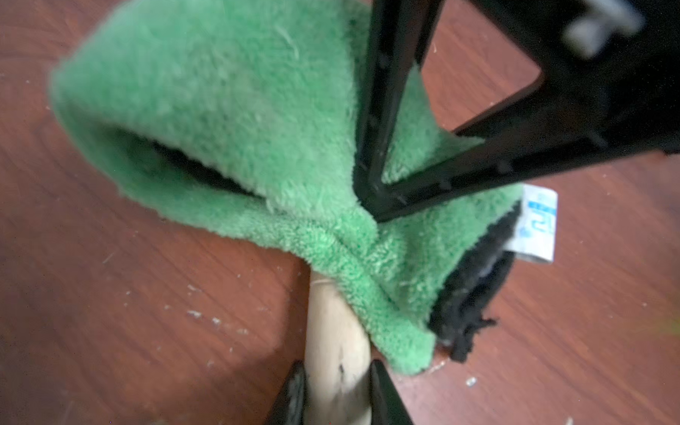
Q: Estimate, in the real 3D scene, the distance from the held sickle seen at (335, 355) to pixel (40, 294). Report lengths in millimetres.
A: 102 millimeters
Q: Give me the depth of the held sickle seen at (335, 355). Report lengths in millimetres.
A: 83 millimeters
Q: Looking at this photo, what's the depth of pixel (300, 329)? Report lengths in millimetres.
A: 102 millimeters
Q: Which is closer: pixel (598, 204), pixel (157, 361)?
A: pixel (157, 361)
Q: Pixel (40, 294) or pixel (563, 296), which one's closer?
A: pixel (40, 294)
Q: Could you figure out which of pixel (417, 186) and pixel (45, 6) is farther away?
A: pixel (45, 6)
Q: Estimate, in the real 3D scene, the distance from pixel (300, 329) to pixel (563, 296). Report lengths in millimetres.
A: 156 millimeters
